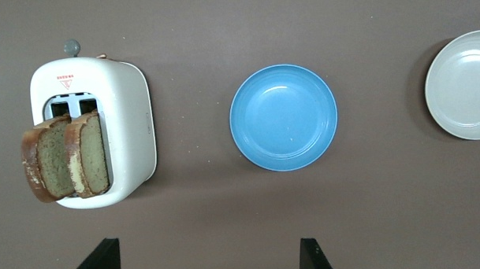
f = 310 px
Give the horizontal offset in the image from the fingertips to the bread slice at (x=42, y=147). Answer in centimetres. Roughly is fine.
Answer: 22 cm to the left
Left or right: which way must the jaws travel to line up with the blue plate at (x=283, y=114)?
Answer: right
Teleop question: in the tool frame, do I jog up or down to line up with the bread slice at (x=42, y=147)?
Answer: up
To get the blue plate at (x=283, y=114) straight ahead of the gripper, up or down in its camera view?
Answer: up
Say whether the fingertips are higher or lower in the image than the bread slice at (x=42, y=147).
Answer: lower
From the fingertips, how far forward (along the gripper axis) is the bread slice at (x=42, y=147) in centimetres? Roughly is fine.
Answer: 21 cm
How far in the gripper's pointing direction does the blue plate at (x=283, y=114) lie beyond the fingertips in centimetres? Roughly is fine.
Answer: 42 cm
